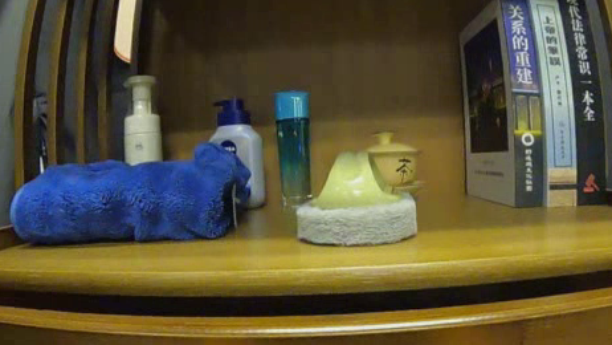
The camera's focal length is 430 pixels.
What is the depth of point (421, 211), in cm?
40.5
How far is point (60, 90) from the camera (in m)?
0.342
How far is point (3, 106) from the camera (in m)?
0.843
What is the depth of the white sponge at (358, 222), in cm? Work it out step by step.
Physical size ≈ 7.5 cm
Edge pixels: (298, 228), (416, 217)
Apparent size = √((416 - 298)² + (228 - 217)²) = 119 px
Depth = focal length · physical size / apparent size = 430 · 7.5 / 119 = 27.1 cm
